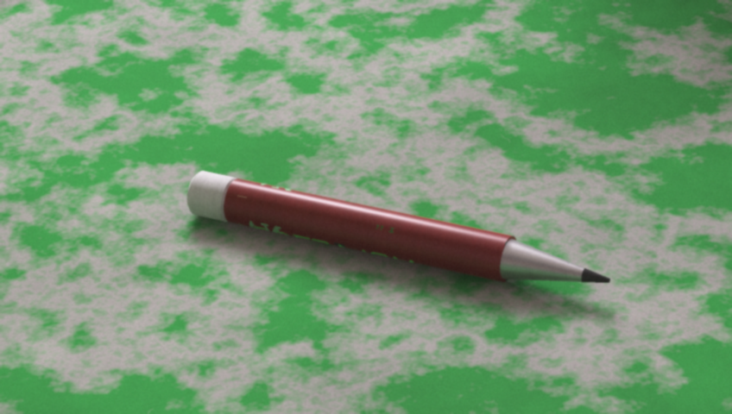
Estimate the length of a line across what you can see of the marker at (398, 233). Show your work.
Actual size ≈ 1.3 cm
Edge pixels: (394, 258), (403, 213)
Size in the image = √((403 − 394)² + (258 − 213)²) = 46 px
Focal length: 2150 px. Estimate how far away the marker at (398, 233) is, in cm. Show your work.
Depth = focal length × actual size / size in the image = 2150 × 1.3 / 46 = 60.8 cm
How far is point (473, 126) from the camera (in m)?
0.696
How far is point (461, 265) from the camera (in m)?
0.615
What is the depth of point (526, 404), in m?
0.567
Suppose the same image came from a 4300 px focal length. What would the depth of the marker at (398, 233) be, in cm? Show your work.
Depth = focal length × actual size / size in the image = 4300 × 1.3 / 46 = 121.5 cm
